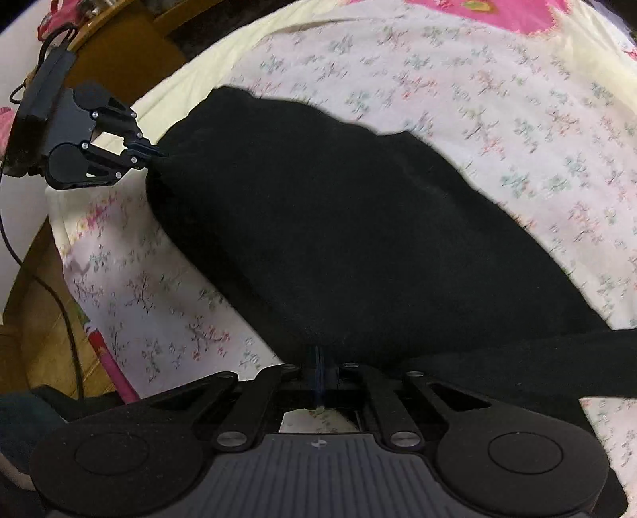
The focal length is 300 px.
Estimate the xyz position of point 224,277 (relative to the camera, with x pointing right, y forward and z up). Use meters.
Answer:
(-0.077, 0.217, 0.000)

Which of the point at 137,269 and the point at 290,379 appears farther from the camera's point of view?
the point at 137,269

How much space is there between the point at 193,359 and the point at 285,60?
1.197 ft

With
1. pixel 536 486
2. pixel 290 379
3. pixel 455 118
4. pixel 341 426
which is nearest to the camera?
pixel 536 486

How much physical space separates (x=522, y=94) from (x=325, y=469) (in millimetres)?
420

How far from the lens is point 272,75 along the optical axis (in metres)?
0.304

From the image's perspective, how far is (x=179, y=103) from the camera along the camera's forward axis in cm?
31.2

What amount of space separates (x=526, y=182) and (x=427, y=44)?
23.8 cm

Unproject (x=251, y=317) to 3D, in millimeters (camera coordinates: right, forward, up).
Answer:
(-53, 207, -29)

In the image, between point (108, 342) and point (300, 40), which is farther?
point (300, 40)

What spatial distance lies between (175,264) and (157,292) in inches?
1.16

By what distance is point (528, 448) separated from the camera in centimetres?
4.5

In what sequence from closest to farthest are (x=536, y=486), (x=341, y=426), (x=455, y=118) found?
1. (x=536, y=486)
2. (x=341, y=426)
3. (x=455, y=118)

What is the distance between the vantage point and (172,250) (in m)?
0.234

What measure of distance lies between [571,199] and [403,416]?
30.3 cm

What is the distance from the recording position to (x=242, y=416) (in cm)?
6.2

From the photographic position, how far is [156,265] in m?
0.232

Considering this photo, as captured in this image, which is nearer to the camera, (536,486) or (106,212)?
(536,486)

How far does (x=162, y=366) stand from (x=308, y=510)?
0.720 ft

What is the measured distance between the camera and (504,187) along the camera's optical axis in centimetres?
23.4

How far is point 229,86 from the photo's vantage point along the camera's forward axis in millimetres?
308

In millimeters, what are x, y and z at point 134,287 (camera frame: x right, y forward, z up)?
(-175, 228, -9)

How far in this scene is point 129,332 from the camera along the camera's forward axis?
0.711ft
